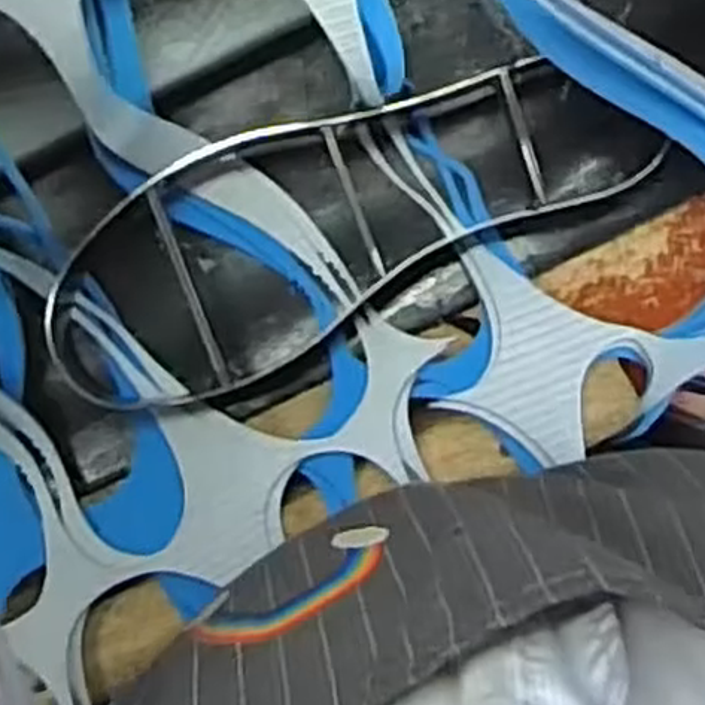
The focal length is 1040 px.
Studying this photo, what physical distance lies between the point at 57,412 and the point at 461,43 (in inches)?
9.98

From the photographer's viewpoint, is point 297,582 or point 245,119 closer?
point 297,582

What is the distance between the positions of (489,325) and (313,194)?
10.3 cm

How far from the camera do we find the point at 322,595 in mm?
286

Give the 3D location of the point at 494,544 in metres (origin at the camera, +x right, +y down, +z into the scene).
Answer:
(0.035, 0.048, 0.260)

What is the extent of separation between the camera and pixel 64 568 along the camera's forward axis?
46.4cm

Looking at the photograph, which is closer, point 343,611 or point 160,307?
point 343,611

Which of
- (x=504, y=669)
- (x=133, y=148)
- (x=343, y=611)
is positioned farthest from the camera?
(x=133, y=148)

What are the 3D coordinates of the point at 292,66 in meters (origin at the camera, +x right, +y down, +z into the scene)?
(-0.028, -0.133, 0.482)

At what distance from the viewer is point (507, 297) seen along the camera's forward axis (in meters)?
0.455

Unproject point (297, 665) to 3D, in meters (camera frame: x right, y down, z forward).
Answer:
(-0.014, 0.079, 0.265)

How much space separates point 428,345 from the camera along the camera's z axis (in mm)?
458

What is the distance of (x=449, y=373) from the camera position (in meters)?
0.457

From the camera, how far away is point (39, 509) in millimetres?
474

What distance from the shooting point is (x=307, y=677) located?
0.853ft

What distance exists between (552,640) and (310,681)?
61 mm

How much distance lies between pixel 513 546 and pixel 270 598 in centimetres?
7.7

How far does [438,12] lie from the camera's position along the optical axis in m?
0.475

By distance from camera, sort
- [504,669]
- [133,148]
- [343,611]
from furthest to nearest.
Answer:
[133,148], [343,611], [504,669]

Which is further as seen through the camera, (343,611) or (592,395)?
(592,395)

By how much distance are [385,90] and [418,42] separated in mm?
68

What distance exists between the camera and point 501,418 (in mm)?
443

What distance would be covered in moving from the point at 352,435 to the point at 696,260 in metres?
0.181
